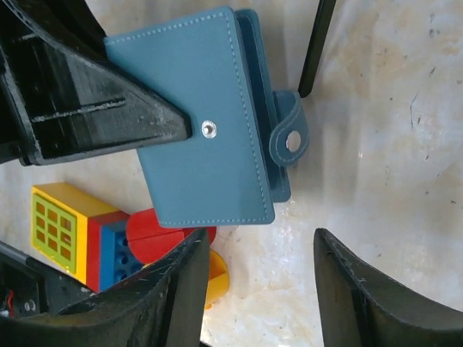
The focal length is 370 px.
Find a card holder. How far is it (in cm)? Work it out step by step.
Pixel: (216, 178)
Endpoints: (185, 17), (248, 223)
Span in the image = sqrt((248 - 185)^2 + (223 - 17)^2) = 215 px
Physical span ≈ 10.1 cm
Distance from the camera = focal length * physical span / span in the image = 370 * 10.1 / 215 = 17.4 cm
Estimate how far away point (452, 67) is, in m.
0.17
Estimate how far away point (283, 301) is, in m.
0.24
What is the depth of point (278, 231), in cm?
23.9
